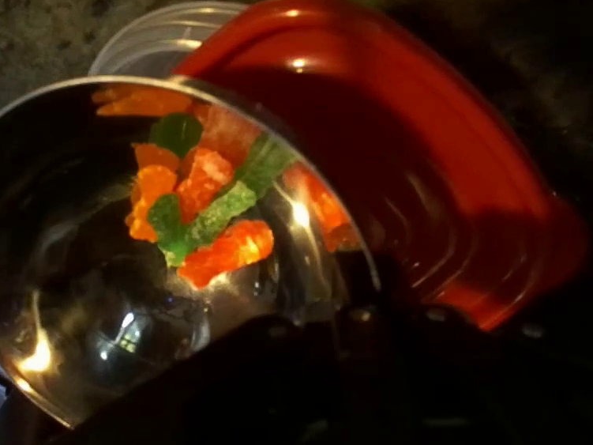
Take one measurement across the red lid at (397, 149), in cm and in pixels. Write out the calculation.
Actual size ≈ 14.3 cm
Opposite edges: (248, 8), (546, 289)
Size in pixels = √((546 - 248)² + (289 - 8)²) = 410 px
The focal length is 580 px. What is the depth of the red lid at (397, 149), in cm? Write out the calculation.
Distance from the camera = focal length · actual size / size in pixels = 580 · 14.3 / 410 = 20.2 cm
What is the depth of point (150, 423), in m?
0.093
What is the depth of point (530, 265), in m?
0.204
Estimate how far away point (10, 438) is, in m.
0.356
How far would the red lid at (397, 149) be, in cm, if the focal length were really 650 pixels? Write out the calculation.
Distance from the camera = focal length · actual size / size in pixels = 650 · 14.3 / 410 = 22.7 cm
